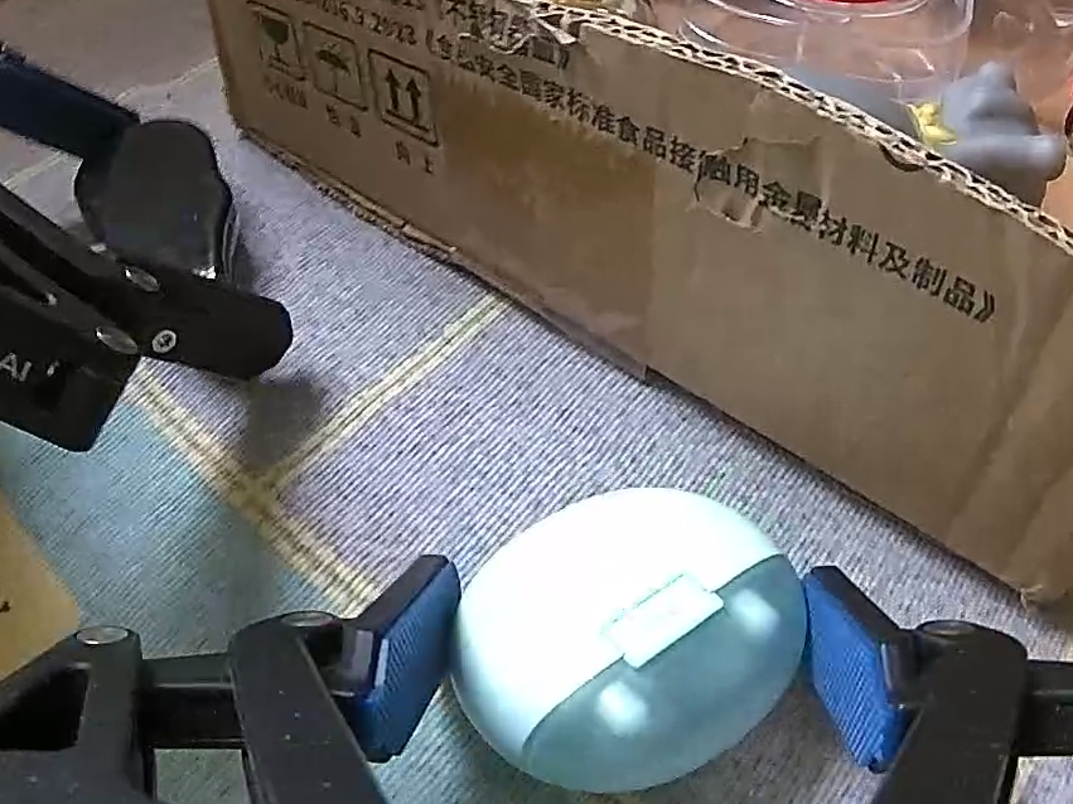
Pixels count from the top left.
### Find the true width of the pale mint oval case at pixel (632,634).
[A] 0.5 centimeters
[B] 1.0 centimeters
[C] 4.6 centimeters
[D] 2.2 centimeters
[C]

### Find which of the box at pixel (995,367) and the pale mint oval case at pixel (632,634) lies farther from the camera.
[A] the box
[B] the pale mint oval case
[A]

